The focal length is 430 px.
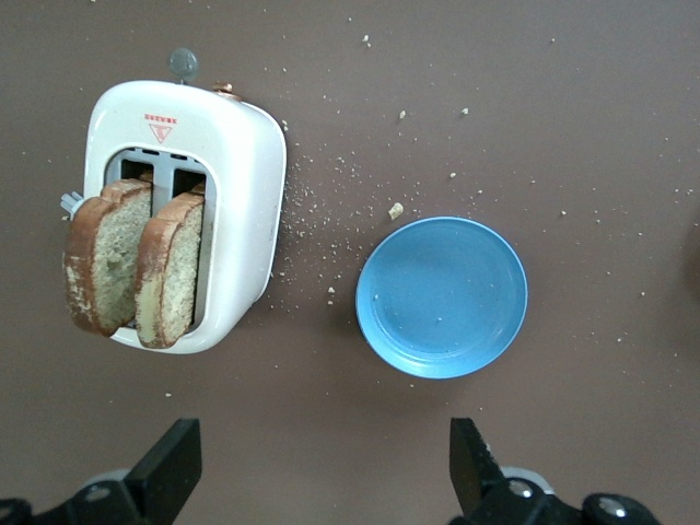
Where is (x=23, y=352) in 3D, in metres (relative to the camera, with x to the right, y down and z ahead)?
(-0.425, 0.111, 0.541)

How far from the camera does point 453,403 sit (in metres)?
0.549

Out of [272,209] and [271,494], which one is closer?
[272,209]

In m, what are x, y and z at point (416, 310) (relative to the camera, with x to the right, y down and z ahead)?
(0.076, 0.052, 0.512)

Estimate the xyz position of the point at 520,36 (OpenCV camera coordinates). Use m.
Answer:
(0.174, -0.241, 0.439)

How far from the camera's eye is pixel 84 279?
272mm

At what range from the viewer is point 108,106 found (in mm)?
310

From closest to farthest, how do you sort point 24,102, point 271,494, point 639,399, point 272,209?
point 272,209
point 24,102
point 639,399
point 271,494

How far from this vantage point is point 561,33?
17.22 inches

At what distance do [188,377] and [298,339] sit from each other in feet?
0.506

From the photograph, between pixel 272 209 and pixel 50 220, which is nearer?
pixel 272 209

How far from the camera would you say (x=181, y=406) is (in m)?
0.557

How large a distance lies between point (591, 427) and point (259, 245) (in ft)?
1.603

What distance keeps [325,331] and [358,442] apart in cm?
16.5

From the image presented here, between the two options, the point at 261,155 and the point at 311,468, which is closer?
the point at 261,155

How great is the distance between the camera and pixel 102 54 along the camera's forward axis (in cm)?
44.9

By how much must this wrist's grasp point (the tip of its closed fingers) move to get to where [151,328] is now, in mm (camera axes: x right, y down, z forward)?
(-125, -21, 119)

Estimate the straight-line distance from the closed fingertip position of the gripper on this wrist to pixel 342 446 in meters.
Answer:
0.443

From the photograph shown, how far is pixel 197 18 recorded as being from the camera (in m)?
0.439

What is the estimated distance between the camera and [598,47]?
1.444 feet

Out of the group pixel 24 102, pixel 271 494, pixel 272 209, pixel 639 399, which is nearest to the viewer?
pixel 272 209

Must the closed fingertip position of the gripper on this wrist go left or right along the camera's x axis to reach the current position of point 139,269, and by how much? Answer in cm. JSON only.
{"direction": "left", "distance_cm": 12.6}

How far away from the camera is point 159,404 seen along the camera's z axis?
21.91 inches

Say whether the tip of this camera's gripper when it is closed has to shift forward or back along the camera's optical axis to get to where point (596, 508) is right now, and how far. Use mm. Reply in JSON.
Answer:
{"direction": "back", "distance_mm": 70}

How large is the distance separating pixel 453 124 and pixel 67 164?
437 mm

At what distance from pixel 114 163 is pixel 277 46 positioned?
22.1cm

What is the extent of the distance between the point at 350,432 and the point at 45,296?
422mm
